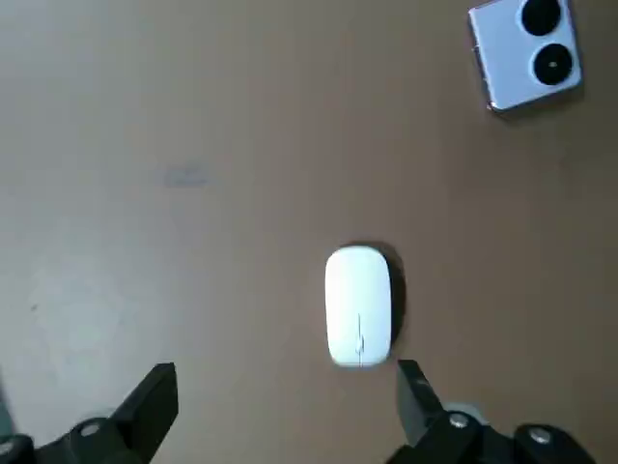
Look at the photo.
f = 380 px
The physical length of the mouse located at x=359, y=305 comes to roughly 113 millimetres.
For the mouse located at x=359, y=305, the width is 58 millimetres.
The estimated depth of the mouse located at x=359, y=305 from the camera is 331 millimetres.
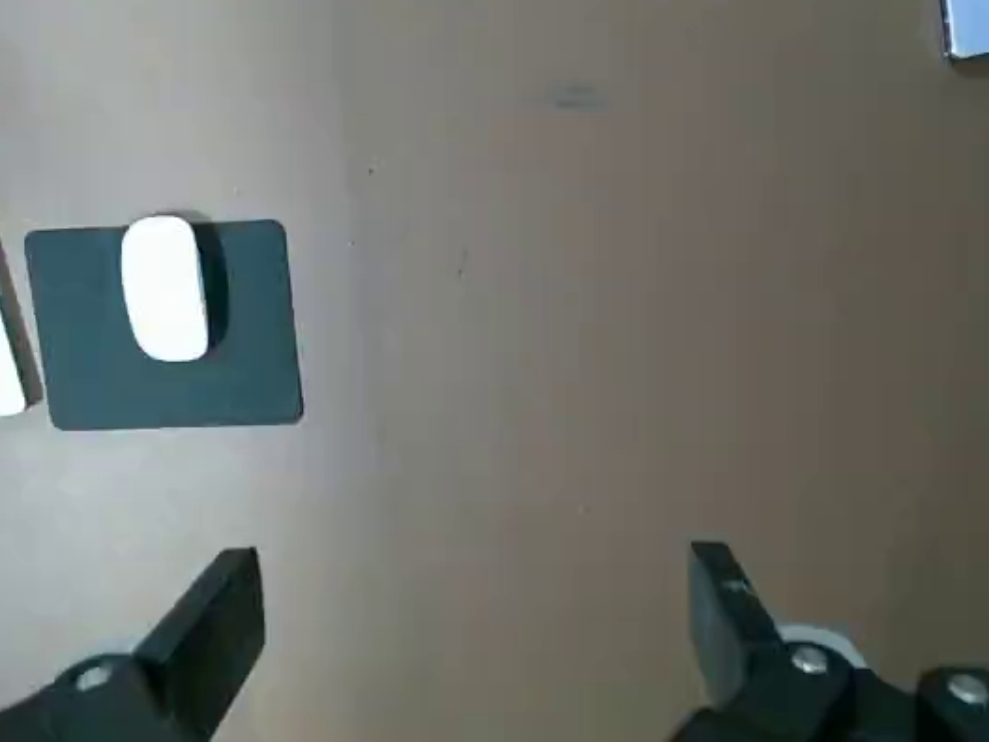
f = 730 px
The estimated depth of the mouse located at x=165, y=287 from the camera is 554 millimetres.
